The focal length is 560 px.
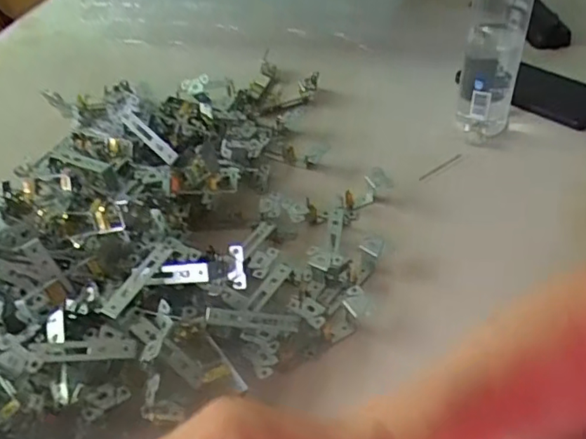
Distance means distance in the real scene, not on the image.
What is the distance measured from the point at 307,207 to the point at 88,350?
0.22 m

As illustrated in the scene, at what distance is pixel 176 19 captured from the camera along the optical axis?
77.1cm

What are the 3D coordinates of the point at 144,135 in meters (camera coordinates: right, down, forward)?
(-0.144, -0.082, 0.552)

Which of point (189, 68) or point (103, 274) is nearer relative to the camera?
point (103, 274)

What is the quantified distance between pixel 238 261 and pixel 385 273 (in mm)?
134

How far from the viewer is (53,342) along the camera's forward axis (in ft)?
1.30

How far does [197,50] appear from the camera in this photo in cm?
78.6

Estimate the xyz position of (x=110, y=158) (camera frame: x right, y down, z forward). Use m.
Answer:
(-0.182, -0.061, 0.570)

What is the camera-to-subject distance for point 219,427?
22.3 cm

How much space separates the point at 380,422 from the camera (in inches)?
10.28

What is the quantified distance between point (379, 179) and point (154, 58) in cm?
43.7

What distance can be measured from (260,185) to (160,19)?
339 millimetres

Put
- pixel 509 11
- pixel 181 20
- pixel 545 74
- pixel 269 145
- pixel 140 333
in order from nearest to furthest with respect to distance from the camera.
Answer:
pixel 140 333 < pixel 509 11 < pixel 269 145 < pixel 545 74 < pixel 181 20

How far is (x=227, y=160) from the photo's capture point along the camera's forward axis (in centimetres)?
56.0

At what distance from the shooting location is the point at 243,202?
1.818 ft

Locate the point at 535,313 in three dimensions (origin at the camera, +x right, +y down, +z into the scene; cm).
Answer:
(14.4, 5.6, 32.8)

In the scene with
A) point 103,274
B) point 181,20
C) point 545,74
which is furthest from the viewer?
point 181,20

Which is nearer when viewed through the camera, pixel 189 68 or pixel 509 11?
pixel 509 11

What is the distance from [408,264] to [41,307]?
0.30 metres

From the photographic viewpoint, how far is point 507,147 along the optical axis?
23.67 inches

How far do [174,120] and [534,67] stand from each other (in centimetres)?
44.1

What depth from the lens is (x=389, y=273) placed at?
19.05 inches

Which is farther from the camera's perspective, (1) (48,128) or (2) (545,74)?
(1) (48,128)
